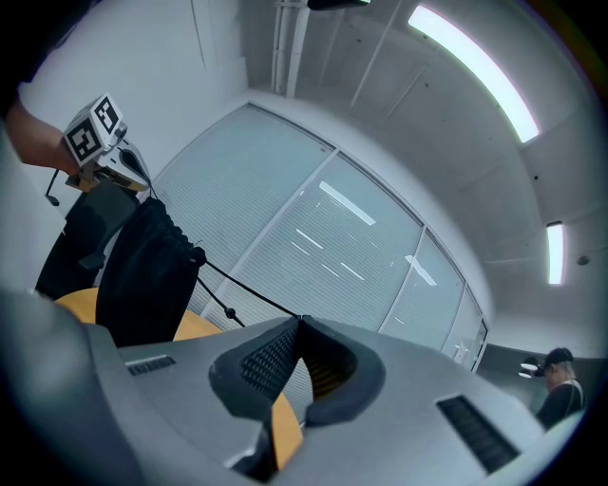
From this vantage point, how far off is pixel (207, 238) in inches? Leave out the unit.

33.0

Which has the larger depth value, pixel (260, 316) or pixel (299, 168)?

pixel (299, 168)

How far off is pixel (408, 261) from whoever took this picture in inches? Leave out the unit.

41.4

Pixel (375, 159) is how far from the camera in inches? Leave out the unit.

45.9

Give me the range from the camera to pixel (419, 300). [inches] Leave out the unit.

40.0

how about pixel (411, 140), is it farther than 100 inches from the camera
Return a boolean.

False

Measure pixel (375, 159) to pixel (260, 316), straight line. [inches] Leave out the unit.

63.6

